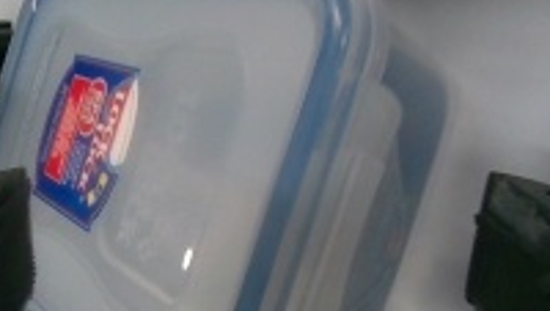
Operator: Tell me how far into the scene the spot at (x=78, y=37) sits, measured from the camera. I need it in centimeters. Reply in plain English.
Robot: Approximately 14.8 centimetres.
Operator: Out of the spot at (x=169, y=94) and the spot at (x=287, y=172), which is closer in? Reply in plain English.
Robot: The spot at (x=287, y=172), it seems.
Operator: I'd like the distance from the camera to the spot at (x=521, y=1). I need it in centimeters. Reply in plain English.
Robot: Somewhere near 13.2 centimetres.
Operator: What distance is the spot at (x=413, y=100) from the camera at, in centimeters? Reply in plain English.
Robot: Around 13.3 centimetres.
